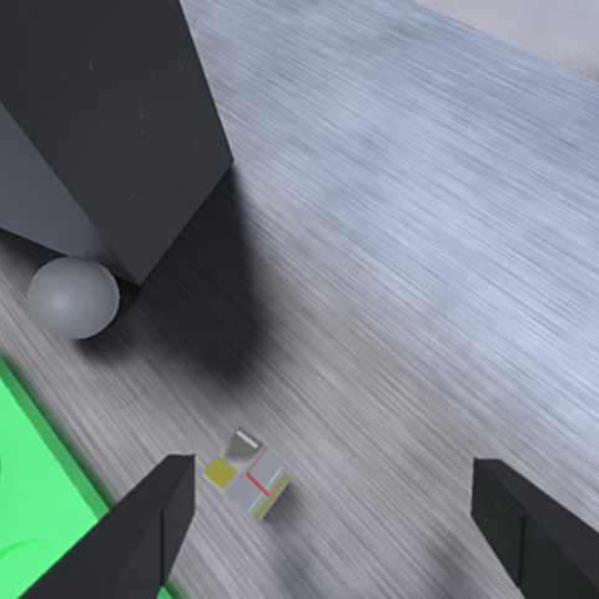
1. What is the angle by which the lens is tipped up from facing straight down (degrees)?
32°
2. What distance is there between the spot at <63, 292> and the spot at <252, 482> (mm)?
125 millimeters
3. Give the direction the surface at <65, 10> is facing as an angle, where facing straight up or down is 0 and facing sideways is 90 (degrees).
90°
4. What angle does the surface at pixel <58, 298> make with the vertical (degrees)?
55°
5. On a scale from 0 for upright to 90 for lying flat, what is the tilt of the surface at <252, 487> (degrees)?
0°
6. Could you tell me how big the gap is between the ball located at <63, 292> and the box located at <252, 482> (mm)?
104 millimeters
